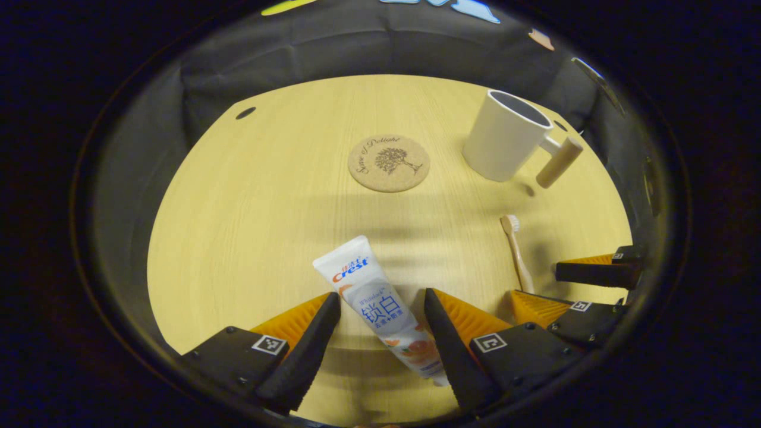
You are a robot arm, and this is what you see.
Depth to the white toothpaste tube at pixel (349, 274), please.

Around 0.139 m.

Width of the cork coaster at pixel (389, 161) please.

That'd be about 0.092 m.

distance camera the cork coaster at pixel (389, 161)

The cork coaster at pixel (389, 161) sits about 0.202 m away.

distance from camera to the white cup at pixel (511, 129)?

Roughly 0.122 m from the viewpoint.

